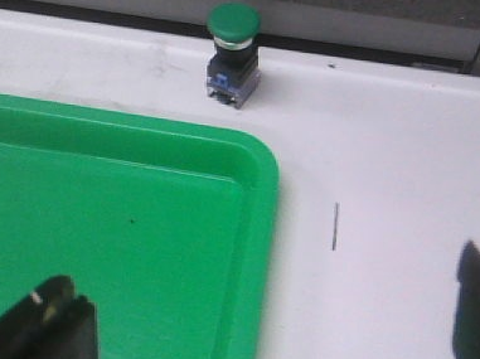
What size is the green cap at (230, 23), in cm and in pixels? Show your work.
Real size ~ 3.8 cm
Edge pixels: (207, 23), (260, 23)
Size in pixels = 260 - 207 = 53 px
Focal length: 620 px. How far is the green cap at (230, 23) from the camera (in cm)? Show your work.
Depth = focal length * real size / size in pixels = 620 * 3.8 / 53 = 44.5 cm
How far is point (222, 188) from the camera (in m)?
0.441
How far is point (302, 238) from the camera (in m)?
0.421
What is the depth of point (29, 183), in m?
0.434
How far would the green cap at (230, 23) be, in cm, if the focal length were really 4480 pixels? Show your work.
Depth = focal length * real size / size in pixels = 4480 * 3.8 / 53 = 321.2 cm
